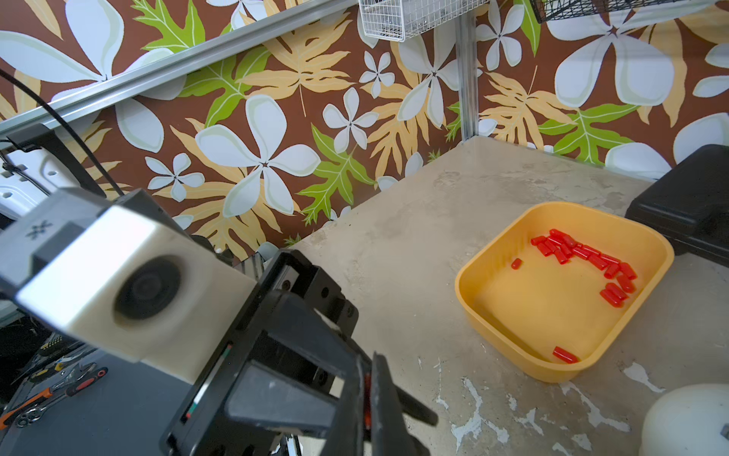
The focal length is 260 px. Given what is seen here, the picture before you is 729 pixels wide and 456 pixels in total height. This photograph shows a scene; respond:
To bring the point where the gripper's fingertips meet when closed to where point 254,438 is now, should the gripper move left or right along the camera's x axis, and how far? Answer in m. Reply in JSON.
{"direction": "left", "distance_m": 0.052}

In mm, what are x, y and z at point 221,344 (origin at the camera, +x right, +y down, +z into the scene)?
(-72, 55, 130)

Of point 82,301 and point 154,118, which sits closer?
point 82,301

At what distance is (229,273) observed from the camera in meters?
0.12

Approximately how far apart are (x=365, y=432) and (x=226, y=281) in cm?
8.7

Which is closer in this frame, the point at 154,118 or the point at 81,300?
the point at 81,300

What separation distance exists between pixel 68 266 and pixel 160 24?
0.55m

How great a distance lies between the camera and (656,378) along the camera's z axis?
0.28m

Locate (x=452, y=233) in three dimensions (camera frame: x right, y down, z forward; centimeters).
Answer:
(18.1, 1.2, 51.7)

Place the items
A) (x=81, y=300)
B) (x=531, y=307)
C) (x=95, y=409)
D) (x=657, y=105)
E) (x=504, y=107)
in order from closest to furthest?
(x=81, y=300), (x=531, y=307), (x=657, y=105), (x=95, y=409), (x=504, y=107)

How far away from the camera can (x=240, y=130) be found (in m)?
0.55

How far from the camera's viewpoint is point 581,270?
379 millimetres

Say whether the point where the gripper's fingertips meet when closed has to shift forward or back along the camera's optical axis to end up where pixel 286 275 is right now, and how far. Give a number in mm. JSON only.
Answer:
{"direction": "forward", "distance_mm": 56}

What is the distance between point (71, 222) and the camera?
7.2cm

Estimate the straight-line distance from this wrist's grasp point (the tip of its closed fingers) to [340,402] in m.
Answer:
0.03

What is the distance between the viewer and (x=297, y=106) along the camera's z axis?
578 mm

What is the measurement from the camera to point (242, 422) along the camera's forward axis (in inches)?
4.12

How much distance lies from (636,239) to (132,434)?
805mm

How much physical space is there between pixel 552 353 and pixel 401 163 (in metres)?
0.57

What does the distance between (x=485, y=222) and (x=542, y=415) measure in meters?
0.31

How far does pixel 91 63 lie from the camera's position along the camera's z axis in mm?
411

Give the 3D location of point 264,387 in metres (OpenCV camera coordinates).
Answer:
(-0.042, 0.063, 0.108)

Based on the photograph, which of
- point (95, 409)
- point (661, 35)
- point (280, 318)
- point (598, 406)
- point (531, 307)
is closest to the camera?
point (280, 318)

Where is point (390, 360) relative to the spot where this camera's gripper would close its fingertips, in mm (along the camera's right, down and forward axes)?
(39, 133, 282)

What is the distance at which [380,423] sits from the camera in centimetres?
6.5

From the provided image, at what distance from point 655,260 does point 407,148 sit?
563 mm
